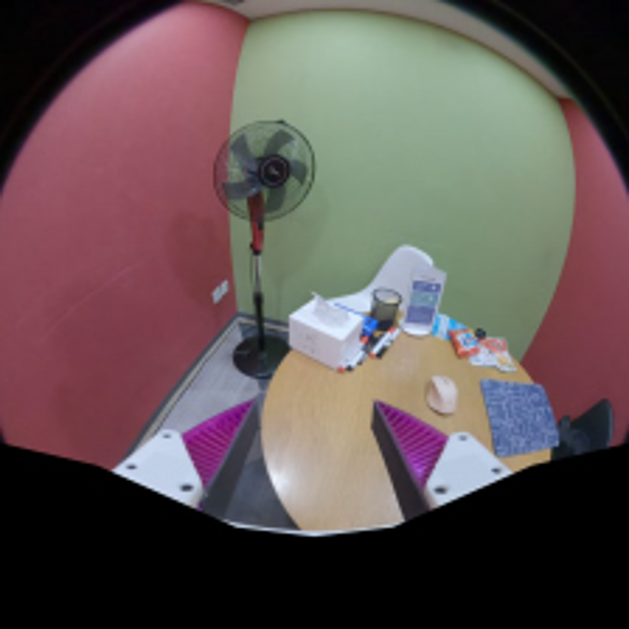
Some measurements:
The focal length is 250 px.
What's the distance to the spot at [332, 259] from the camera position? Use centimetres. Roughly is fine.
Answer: about 149 centimetres
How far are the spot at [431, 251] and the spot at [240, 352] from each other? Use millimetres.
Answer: about 1354 millimetres
